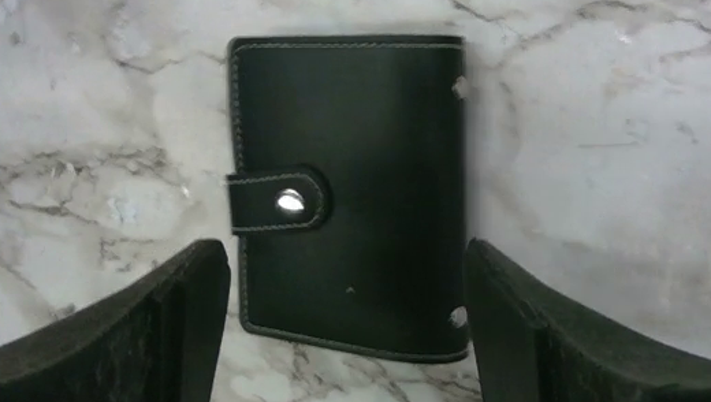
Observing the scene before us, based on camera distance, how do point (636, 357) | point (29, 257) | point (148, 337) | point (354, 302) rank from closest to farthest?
1. point (636, 357)
2. point (148, 337)
3. point (354, 302)
4. point (29, 257)

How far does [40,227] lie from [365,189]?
0.517 ft

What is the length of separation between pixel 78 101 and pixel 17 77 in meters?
0.033

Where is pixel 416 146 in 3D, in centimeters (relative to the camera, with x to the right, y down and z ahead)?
(1.8, -1.7, 18.0)

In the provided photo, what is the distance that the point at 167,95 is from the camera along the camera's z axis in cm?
22.5

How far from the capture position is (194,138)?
225 millimetres

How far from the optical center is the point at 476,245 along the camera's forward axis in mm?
137

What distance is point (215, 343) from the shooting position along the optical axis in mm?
138

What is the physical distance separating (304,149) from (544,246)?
84mm

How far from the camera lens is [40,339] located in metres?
0.088

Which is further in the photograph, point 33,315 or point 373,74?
point 33,315

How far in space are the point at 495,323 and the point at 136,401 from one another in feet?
0.210

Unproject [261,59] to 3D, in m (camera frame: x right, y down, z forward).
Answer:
(-0.030, -0.046, 0.191)

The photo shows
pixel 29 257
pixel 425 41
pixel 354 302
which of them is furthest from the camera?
pixel 29 257

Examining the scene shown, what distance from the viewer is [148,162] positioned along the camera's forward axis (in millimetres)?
234

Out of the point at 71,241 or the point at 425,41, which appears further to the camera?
the point at 71,241

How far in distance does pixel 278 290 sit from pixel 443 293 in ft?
0.190

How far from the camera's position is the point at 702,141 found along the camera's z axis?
17.1 cm

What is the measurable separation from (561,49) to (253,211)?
111 millimetres

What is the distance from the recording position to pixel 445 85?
175 millimetres

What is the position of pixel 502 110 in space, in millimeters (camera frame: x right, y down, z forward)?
(47, -29, 187)

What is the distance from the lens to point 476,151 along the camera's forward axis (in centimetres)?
19.2

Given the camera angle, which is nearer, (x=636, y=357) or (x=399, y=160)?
(x=636, y=357)
